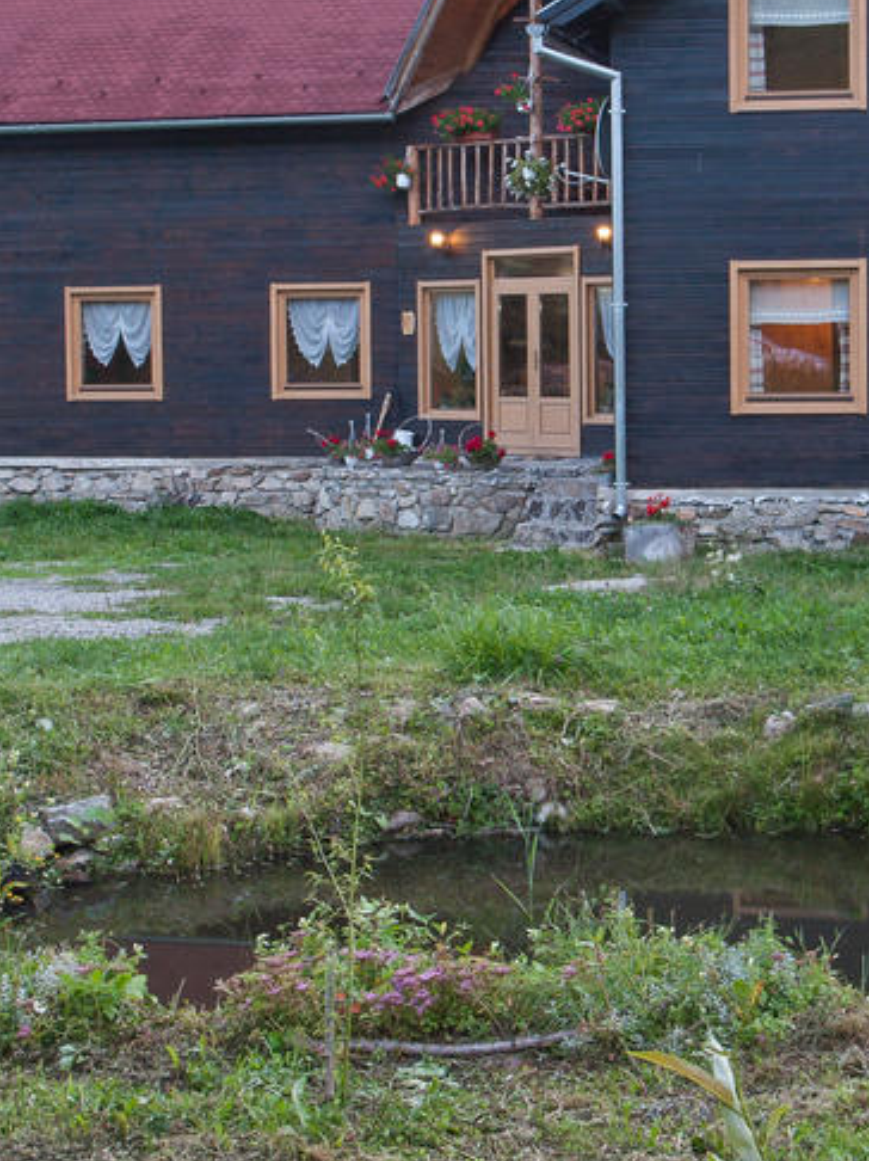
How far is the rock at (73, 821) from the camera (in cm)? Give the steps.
Opposite edges: (42, 828), (114, 809)
True span ≈ 35.6 cm
Span in the image = √((114 − 42)² + (828 − 809)²) = 74 px
Focal length ≈ 1940 px
Depth = focal length × true span / span in the image = 1940 × 35.6 / 74 = 933.3 cm
